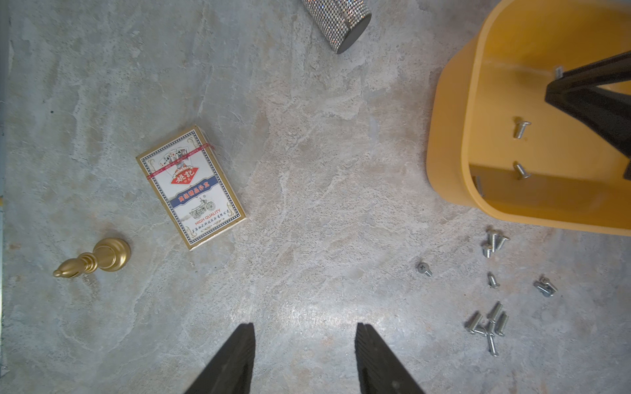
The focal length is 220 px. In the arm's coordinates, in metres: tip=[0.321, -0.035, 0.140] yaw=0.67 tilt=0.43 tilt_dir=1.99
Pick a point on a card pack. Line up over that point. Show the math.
Card pack: pixel (191, 185)
Where the gripper would land: (294, 251)
Gap right in the image ~ -0.089 m
Gap up in the image ~ 0.062 m
Image right, in the arm's axes = (cos(yaw), sin(yaw)) = (cos(0.67), sin(0.67)) = (0.784, 0.621)
Image up, in the arm's axes = (-sin(yaw), cos(yaw)) = (-0.621, 0.784)
Move = gap right * image right + gap up * image up = -0.089 * (0.784, 0.621) + 0.062 * (-0.621, 0.784) = (-0.108, -0.007) m
Goal = tip + move = (0.321, -0.035) + (-0.108, -0.007) = (0.213, -0.042) m
Distance to move = sqrt((-0.108)**2 + (-0.007)**2) = 0.108 m
Lined up already (within 0.02 m)? 0.108 >= 0.02, so no
